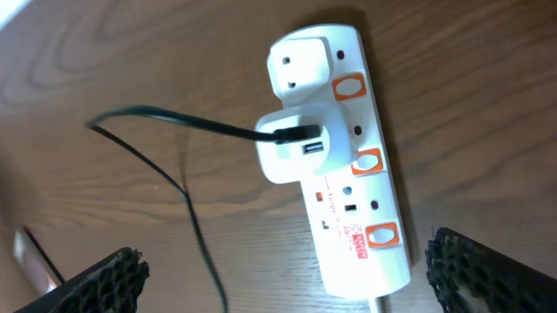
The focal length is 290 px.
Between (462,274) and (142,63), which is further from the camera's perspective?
(142,63)

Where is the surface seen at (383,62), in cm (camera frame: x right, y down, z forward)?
(7.7, -6.9, 21.4)

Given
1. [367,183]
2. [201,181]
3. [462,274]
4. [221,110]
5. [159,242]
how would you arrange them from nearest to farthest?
1. [462,274]
2. [367,183]
3. [221,110]
4. [201,181]
5. [159,242]

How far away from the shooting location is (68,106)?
0.41 m

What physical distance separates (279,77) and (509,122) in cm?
15.5

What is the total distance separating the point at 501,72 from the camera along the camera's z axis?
184 mm

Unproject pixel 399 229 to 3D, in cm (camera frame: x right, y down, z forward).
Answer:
(8.6, 5.2, 20.8)

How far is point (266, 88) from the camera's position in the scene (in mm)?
261

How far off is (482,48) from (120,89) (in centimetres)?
36.5

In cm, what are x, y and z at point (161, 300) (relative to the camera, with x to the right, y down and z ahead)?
(-15.1, 18.6, 37.0)

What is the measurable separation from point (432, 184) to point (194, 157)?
0.739ft

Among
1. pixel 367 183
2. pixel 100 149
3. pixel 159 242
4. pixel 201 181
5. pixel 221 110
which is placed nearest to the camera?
pixel 367 183

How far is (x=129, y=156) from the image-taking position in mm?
360

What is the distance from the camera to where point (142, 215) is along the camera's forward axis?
36.4 cm

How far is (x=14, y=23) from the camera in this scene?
445mm

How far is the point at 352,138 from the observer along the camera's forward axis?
0.20 meters

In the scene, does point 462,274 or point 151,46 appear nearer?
point 462,274

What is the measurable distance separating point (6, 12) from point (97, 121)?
26.1cm

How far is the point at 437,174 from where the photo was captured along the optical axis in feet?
0.68

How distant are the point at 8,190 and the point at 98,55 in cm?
38.3

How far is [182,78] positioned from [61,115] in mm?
249

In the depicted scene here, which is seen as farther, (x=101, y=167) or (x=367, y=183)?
(x=101, y=167)

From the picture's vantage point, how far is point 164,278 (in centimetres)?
36.2
